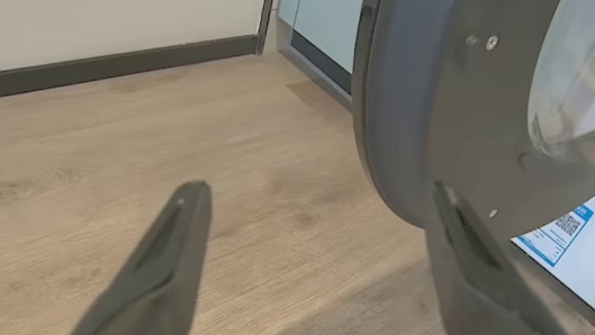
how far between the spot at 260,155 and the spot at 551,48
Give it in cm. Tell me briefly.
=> It's about 66.8 centimeters.
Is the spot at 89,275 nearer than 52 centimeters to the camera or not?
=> no
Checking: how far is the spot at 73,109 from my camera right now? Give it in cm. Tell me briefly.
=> Around 93.5 centimeters.
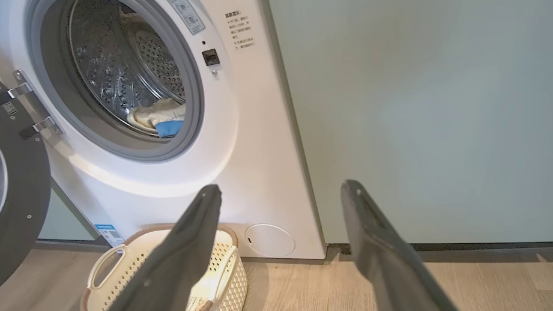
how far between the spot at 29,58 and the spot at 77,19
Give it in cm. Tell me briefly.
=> It's about 10.8 centimeters.
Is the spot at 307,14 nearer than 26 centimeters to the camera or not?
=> no
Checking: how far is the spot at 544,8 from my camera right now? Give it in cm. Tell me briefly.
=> Around 29.2 centimeters.
